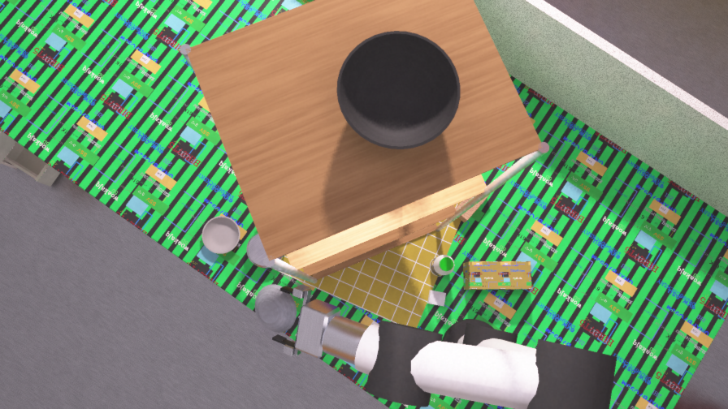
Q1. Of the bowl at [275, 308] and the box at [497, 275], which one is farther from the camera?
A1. box

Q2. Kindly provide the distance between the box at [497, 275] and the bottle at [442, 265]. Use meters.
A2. 0.14

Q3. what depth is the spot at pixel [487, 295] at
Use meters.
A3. 1.36

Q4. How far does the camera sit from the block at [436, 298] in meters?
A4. 1.34

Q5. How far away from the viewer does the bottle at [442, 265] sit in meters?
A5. 1.26

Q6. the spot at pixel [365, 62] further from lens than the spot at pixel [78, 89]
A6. nope

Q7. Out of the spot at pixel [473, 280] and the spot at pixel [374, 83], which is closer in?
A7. spot at pixel [374, 83]

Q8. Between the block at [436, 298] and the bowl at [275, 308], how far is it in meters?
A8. 0.44

